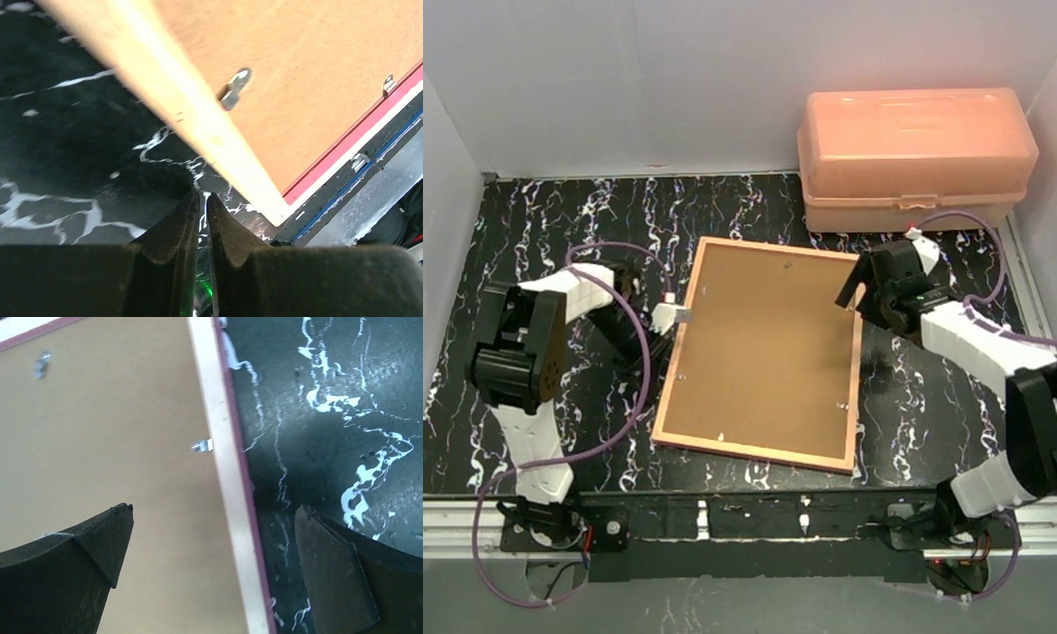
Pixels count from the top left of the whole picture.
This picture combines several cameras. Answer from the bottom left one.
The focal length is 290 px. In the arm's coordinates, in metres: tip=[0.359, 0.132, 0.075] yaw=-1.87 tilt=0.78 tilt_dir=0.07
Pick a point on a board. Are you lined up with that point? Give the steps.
Board: at (76, 447)
Where the gripper would land if it went straight down: (242, 489)
Gap right in the picture ≈ -0.142 m
Gap up in the picture ≈ 0.027 m
Picture right, in the arm's axes = (cos(yaw), sin(yaw)) = (cos(-1.87), sin(-1.87)) = (-0.295, -0.956)
Picture up, in the arm's axes = (-sin(yaw), cos(yaw)) = (0.956, -0.295)
Move = gap right × picture right + gap up × picture up = -0.142 × (-0.295, -0.956) + 0.027 × (0.956, -0.295) = (0.068, 0.128) m
Goal = tip + move = (0.359, 0.132) + (0.068, 0.128) = (0.427, 0.260) m
Distance to move = √(0.068² + 0.128²) = 0.145 m
Lined up (within 0.02 m)? 0.145 ≥ 0.02, so no
